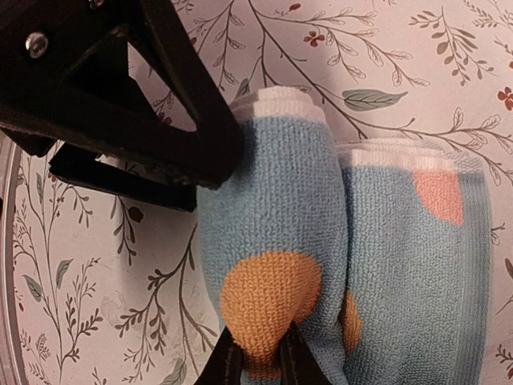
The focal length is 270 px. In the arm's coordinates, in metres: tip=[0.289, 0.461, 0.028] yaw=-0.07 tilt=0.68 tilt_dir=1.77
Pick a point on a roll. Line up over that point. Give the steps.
Roll: pixel (258, 356)
Going straight down, the gripper lands at: (271, 316)
Gap right in the image ≈ 0.004 m
Gap up in the image ≈ -0.001 m
Image right, in the arm's axes = (cos(yaw), sin(yaw)) = (cos(-0.07), sin(-0.07)) = (0.998, -0.070)
Image up, in the arm's axes = (-sin(yaw), cos(yaw)) = (0.070, 0.998)
Move = gap right × image right + gap up × image up = 0.004 × (0.998, -0.070) + (-0.001) × (0.070, 0.998) = (0.004, -0.001) m
Goal = tip + move = (0.289, 0.461) + (0.004, -0.001) = (0.293, 0.460) m
Length of the move = √(0.004² + (-0.001)²) = 0.004 m
Lined up to begin with (within 0.02 m)? 0.004 < 0.02, so yes
